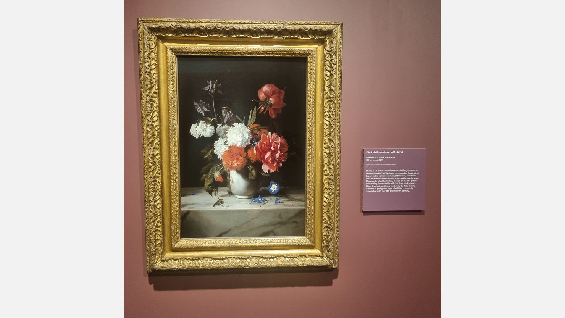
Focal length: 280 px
What is the distance between the camera and the framed painting near (240, 142)? Report lengths in centimetres. Tell me briefly. -> The framed painting near (240, 142) sits 76.2 cm from the camera.
How far is the spot at (343, 70) from where the picture was taken? Report lengths in centimetres. Tell me briefly. -> In this image, the depth of the spot at (343, 70) is roughly 77.9 cm.
If I'm looking through this camera, how far away is the spot at (269, 52)? Report lengths in centimetres. Tell me briefly. -> The distance between the lens and the spot at (269, 52) is 75.4 cm.
Give the depth of the spot at (193, 41) relative to the camera. Report lengths in centimetres. Tell me briefly. -> In this image, the depth of the spot at (193, 41) is roughly 74.6 cm.
camera to the spot at (149, 237) distance pls
Report lengths in centimetres. Tell me briefly. -> The camera is separated from the spot at (149, 237) by 75.1 cm.
